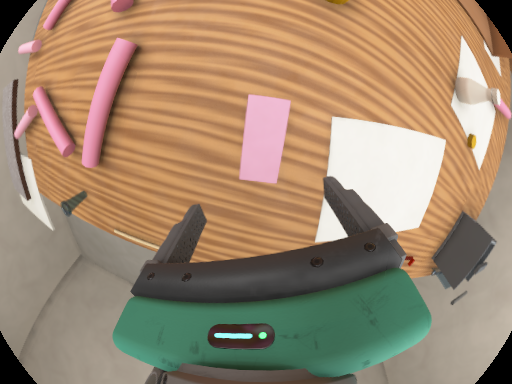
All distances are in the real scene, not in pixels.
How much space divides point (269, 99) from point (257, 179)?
0.401 ft

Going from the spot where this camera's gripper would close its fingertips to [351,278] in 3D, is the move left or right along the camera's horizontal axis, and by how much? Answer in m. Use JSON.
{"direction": "right", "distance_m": 0.025}

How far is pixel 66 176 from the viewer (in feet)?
0.907

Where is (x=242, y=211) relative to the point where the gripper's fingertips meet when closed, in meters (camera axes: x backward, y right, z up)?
(-0.152, -0.028, -0.026)

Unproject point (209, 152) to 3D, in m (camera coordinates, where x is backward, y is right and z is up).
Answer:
(-0.258, -0.071, 0.060)

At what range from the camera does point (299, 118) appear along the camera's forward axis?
23.2 centimetres

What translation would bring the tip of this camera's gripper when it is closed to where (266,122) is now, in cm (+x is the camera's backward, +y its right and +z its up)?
(-8.1, 1.0, 10.5)

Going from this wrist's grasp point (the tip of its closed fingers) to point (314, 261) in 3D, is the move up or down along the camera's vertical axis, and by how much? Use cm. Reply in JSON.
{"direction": "down", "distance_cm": 1.6}

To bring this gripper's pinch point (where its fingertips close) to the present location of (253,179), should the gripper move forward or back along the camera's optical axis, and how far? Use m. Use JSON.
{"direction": "forward", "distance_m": 0.121}

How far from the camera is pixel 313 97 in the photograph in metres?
0.217

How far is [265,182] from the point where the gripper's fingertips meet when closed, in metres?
0.129

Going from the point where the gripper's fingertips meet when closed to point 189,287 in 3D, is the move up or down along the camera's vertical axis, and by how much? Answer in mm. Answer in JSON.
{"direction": "down", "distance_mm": 28}

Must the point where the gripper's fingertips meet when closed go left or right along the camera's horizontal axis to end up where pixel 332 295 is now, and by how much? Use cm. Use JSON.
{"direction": "right", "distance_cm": 1.7}

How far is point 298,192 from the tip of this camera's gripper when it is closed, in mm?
149

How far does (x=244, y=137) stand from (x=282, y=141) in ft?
0.181

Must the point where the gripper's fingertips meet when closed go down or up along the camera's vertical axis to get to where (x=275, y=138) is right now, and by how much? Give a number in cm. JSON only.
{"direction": "up", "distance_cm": 8.5}

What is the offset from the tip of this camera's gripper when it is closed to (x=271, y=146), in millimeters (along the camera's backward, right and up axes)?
(-97, 18, 74)

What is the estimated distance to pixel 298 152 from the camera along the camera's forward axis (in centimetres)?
25.5

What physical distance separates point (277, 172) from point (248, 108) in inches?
4.15

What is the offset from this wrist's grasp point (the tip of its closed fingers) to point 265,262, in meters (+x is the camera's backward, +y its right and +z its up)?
(0.092, -0.001, -0.018)
